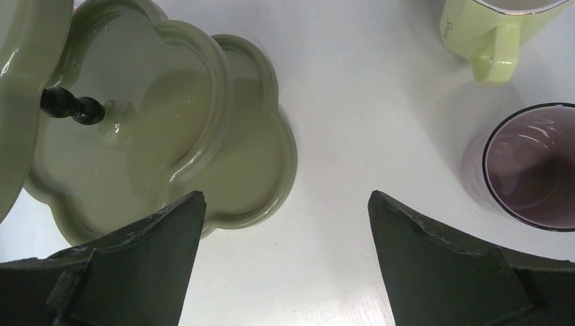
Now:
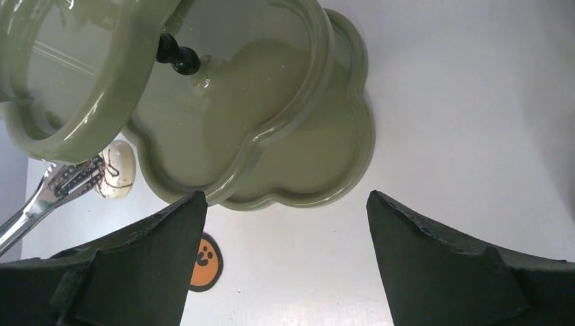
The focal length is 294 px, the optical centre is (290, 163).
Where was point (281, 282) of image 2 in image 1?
[237, 305]
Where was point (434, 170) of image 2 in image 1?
[352, 167]
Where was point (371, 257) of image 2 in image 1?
[314, 259]
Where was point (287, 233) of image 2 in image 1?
[234, 255]
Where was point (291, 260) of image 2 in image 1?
[243, 281]
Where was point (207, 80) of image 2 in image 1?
[116, 125]
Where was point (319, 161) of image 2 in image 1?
[250, 180]
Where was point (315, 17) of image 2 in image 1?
[210, 52]
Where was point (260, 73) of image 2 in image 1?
[168, 110]
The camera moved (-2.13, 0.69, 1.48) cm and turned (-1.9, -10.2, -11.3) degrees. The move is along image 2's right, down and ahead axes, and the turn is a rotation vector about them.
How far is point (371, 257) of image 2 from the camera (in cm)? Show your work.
In image 1: (314, 259)
Lens distortion: small
With the camera's turn undone = (314, 259) rotated by (1.9, 10.2, 11.3) degrees = (348, 259)
Disparity in x = 348 - 371 = -23 px
Pixels from centre = 348 - 290 = 58 px
Depth = (focal length · move right - pixels from centre · move ahead) / disparity = (294 · (-2.13) - 58 · 1.48) / (-23) = (-626.22 - 85.84) / (-23) = -712.06 / (-23) = 31.0 cm
